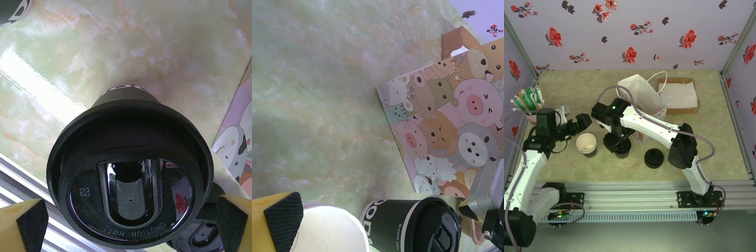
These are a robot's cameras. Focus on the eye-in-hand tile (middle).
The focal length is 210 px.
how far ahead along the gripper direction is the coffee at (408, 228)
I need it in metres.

about 0.070 m

